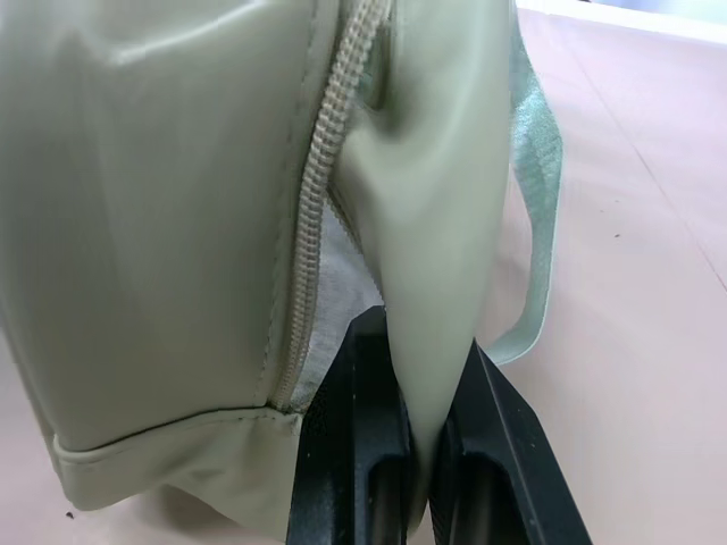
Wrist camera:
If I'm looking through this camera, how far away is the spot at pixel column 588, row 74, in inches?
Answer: Roughly 18.7 inches
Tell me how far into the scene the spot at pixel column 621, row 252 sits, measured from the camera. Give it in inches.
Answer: Roughly 10.7 inches
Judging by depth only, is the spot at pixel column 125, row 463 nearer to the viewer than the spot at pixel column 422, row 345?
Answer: Nope
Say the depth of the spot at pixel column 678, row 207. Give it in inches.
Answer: Roughly 12.4 inches
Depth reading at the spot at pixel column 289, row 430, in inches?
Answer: Roughly 3.9 inches
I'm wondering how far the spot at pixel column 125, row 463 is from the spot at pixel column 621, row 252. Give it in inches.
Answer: Roughly 11.0 inches
